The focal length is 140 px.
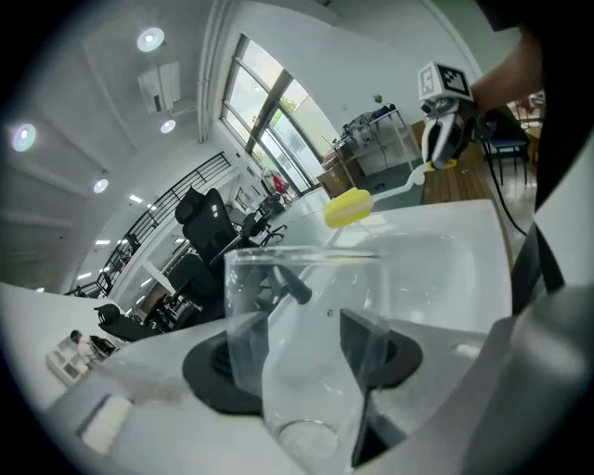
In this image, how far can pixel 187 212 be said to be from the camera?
0.866m

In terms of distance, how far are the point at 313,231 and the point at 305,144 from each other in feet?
8.062

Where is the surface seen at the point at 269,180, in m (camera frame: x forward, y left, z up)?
(4.229, 1.052, 1.999)

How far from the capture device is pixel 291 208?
157.23 inches

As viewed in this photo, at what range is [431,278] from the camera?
0.611 feet

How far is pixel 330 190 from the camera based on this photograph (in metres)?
2.335

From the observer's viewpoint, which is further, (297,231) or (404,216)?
(297,231)

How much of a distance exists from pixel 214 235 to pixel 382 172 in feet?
7.963

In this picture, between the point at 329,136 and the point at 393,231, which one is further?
the point at 329,136

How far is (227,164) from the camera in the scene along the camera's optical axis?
5005mm

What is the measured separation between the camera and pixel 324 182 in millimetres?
2298

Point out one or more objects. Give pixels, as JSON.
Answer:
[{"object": "clear cup", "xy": [300, 307]}]

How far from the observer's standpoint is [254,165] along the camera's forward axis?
4.579m

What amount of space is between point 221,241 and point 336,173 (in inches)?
75.19

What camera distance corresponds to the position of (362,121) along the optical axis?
1.254 meters

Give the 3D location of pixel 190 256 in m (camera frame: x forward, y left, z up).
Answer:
(0.953, 0.899, -0.113)

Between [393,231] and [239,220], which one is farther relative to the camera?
[239,220]

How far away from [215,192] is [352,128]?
5.289ft
